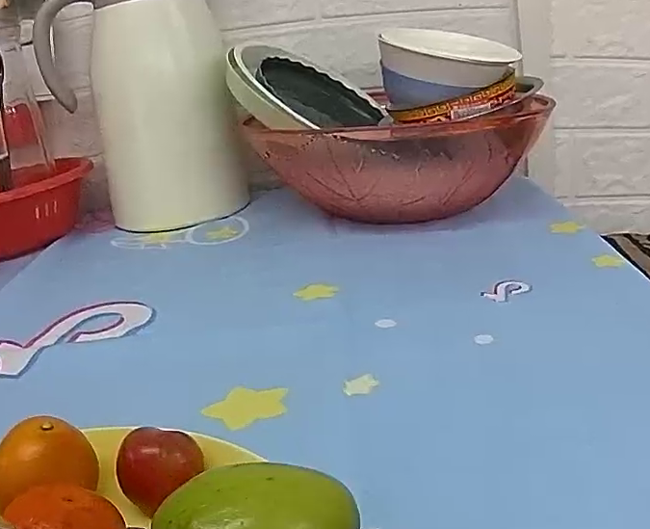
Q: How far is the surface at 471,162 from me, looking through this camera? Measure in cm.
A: 51.0 centimeters
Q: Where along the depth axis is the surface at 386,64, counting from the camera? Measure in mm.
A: 555 millimeters
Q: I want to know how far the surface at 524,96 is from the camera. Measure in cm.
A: 53.4 centimeters
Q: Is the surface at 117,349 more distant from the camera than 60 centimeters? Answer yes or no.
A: no
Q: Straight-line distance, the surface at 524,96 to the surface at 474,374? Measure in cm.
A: 29.0 centimeters
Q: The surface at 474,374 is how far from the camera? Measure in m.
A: 0.325 meters
